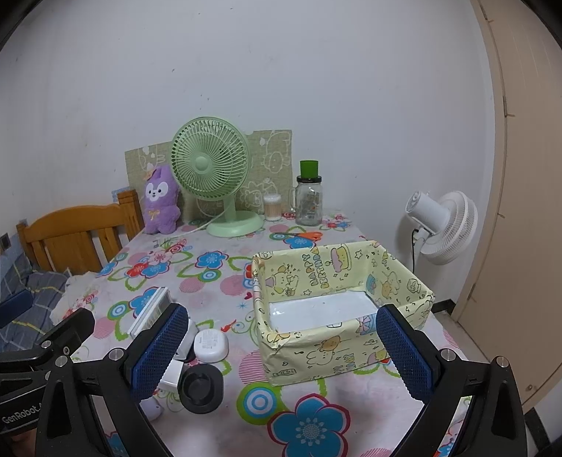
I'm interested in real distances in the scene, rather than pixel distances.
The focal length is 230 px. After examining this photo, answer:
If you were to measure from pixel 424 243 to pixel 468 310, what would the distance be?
2.538ft

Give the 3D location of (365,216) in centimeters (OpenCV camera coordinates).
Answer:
(32.2, -4.8, 82.2)

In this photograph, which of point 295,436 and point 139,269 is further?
point 139,269

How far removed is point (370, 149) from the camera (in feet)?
2.39

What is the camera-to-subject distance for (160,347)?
0.07m

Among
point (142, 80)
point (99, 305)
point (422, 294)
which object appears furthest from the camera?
point (142, 80)

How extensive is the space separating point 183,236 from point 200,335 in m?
0.42

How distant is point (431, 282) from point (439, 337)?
1.00 meters

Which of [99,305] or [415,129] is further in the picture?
[415,129]

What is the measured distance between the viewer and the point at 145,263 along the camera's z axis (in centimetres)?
48.7

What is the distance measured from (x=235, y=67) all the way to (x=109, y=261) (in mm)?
883

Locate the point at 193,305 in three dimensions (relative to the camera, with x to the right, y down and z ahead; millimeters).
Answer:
(-152, 131, 355)

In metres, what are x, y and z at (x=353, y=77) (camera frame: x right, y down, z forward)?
(0.246, -0.526, 0.627)

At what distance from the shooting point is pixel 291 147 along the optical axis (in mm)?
709

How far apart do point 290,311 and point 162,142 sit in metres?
0.68

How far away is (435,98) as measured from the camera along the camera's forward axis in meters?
0.66

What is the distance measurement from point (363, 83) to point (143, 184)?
850 mm

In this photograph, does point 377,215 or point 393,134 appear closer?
point 393,134

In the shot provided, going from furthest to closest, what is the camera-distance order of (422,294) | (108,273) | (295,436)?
(108,273) > (422,294) > (295,436)

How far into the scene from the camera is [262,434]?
0.516 feet

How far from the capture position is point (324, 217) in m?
0.72

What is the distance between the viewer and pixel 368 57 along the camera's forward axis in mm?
596

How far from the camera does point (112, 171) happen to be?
2.155ft
